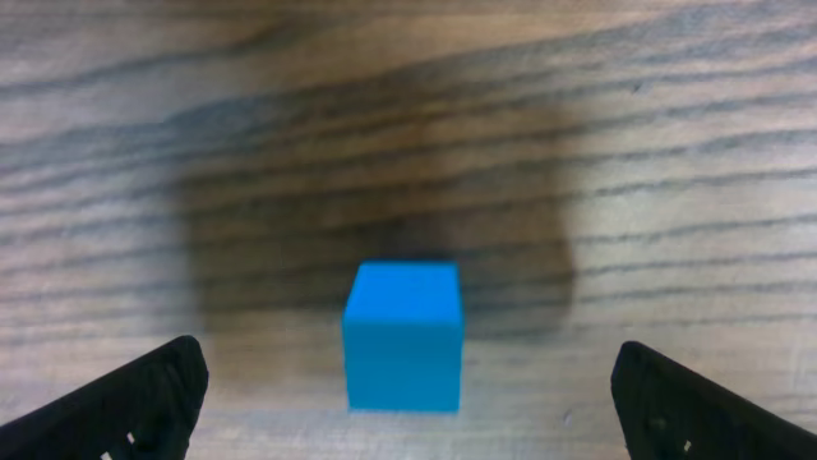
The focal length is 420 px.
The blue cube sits 1.4 cm from the gripper's fingertips.
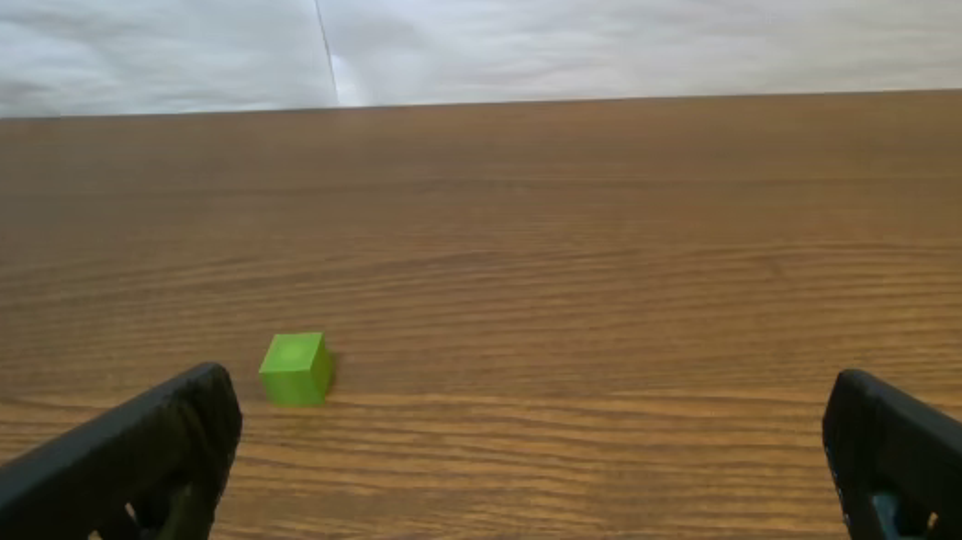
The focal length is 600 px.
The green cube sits 24.4 cm from the gripper's fingertips.
